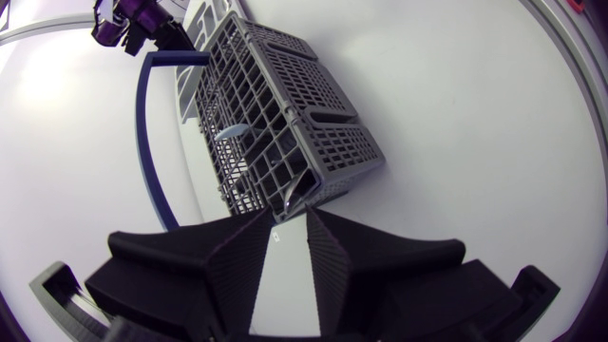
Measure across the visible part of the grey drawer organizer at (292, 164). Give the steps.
True size ≈ 17.7 cm
Edges: (210, 153), (331, 76)
Size in the image = √((331 - 210)² + (153 - 76)²) = 143 px
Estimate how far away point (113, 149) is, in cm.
57.1
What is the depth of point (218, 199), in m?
0.548
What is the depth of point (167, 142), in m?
0.731
